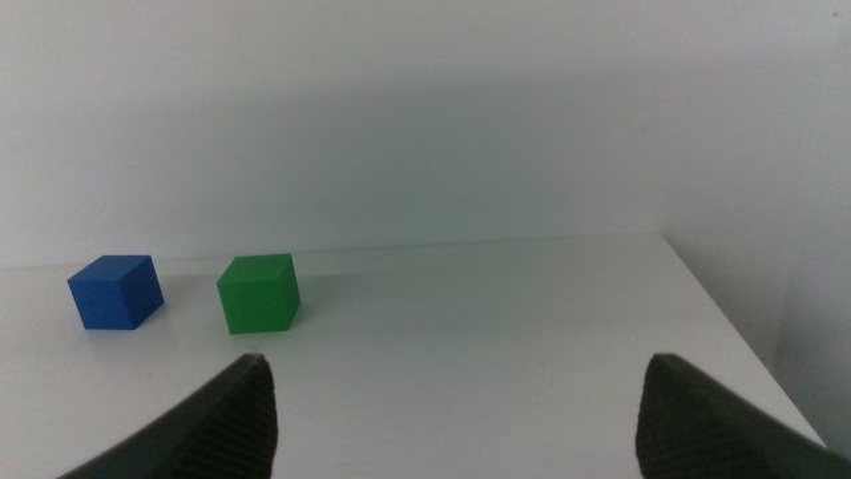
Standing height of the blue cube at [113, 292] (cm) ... 5
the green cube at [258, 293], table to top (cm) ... 5
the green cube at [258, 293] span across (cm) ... 7
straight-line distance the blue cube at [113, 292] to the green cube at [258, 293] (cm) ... 14
